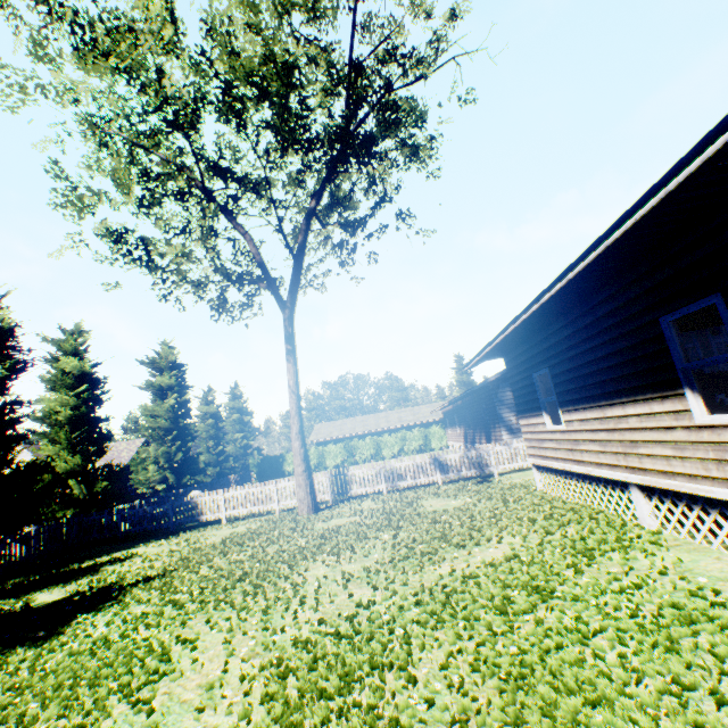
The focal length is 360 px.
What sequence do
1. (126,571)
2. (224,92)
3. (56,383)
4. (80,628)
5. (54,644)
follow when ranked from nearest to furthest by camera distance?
(54,644)
(80,628)
(126,571)
(224,92)
(56,383)

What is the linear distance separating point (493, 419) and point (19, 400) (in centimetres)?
2323

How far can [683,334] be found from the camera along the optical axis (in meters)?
12.1

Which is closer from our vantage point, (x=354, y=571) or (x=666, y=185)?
(x=666, y=185)

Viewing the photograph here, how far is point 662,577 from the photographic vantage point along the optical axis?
484 cm

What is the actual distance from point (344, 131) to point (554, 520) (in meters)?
16.1

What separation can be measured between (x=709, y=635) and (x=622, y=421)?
387 centimetres

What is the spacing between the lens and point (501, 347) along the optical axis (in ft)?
35.0

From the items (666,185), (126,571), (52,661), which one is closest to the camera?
(666,185)

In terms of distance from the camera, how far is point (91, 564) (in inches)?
481

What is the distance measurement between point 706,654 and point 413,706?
2729 mm

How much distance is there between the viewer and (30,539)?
14.2 m

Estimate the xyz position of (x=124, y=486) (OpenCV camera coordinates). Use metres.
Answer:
(-28.92, 14.77, 43.97)

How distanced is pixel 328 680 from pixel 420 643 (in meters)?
1.12

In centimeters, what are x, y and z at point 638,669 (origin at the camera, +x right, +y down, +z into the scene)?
(244, 271, 323)

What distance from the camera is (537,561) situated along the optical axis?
6.04 metres

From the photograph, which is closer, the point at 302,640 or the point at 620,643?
the point at 620,643

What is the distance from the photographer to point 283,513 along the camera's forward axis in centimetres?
1569

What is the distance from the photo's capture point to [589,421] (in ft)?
25.9

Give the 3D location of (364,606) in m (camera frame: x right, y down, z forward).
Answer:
(0.01, 3.65, 5.47)

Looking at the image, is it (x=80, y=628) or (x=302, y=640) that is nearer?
(x=302, y=640)

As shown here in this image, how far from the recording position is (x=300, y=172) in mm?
16922

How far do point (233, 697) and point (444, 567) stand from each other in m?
3.91
